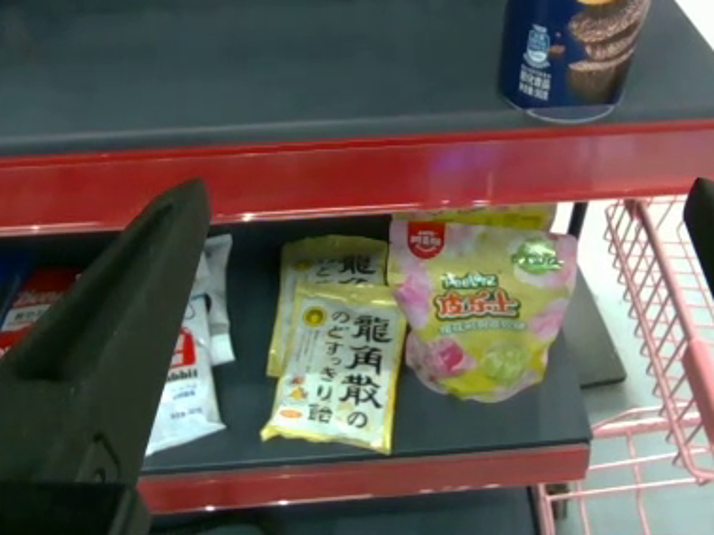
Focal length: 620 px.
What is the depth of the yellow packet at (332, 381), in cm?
69.5
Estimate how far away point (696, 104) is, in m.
0.312
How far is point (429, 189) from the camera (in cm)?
31.7
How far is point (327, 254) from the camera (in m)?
0.758
